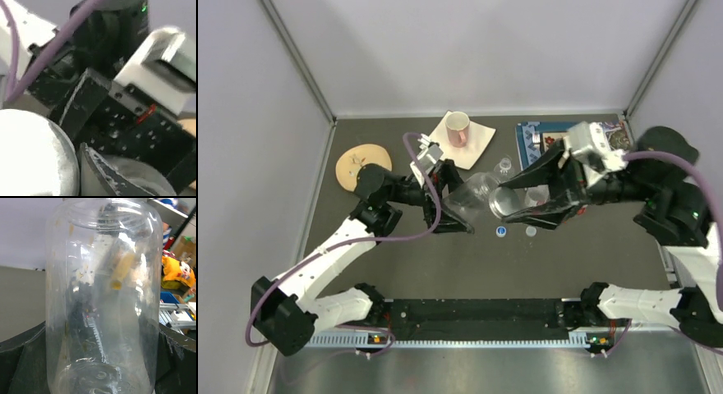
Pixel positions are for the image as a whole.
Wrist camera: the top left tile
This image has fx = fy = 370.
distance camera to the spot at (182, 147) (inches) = 12.1
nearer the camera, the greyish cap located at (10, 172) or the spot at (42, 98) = greyish cap located at (10, 172)
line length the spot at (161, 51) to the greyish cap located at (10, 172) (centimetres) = 16.3
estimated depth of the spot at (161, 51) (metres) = 0.265
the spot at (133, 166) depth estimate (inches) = 8.6
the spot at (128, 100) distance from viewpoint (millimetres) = 297
